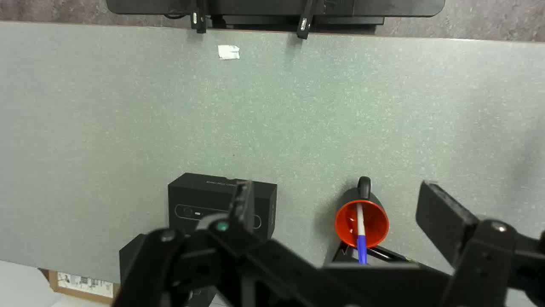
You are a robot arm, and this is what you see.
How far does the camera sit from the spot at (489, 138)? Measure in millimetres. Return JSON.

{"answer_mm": 534}

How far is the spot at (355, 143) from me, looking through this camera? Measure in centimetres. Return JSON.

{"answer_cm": 58.3}

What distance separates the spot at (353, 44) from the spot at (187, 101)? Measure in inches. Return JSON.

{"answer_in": 13.2}

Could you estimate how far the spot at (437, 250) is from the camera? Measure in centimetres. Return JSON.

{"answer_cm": 59.9}

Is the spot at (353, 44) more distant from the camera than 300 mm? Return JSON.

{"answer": true}

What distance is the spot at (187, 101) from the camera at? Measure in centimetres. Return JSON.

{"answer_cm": 62.9}

